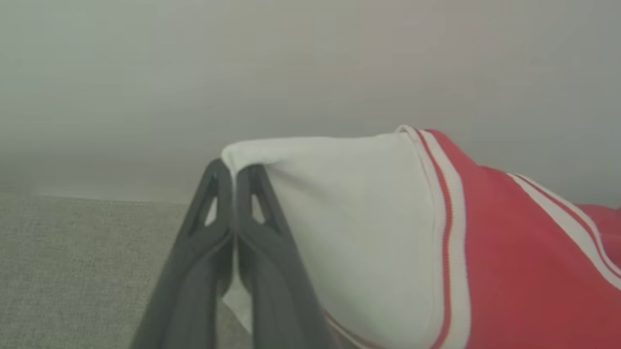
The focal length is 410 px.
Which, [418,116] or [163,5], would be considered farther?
[418,116]

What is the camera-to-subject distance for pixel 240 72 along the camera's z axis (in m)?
0.374

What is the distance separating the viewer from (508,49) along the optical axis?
1.278ft

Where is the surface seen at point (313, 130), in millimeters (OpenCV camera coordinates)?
(3, -46, 429)

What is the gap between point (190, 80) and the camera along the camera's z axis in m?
0.374

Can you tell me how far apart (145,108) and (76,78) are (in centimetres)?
7.1

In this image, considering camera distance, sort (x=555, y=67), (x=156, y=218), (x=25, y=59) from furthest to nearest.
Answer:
(x=555, y=67), (x=25, y=59), (x=156, y=218)

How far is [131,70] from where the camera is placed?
14.16 inches

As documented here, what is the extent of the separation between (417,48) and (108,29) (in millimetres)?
276

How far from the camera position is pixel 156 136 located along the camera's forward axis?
41.5 centimetres

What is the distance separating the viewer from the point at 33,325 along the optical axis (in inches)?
7.78

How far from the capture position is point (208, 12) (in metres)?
0.331

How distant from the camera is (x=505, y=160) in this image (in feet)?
1.596

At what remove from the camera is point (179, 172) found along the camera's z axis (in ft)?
1.482

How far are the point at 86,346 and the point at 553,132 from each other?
0.474 m

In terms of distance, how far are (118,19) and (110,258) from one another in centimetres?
20.9

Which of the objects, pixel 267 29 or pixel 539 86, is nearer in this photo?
pixel 267 29

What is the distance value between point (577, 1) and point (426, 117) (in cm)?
15.9

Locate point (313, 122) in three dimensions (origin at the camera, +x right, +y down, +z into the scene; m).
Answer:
(0.002, -0.053, 0.422)

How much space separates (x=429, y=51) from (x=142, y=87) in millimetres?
271

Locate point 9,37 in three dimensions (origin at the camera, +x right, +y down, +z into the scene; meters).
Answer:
(-0.269, -0.123, 0.324)

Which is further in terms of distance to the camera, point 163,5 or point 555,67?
point 555,67

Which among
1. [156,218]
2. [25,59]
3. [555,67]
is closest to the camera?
[156,218]
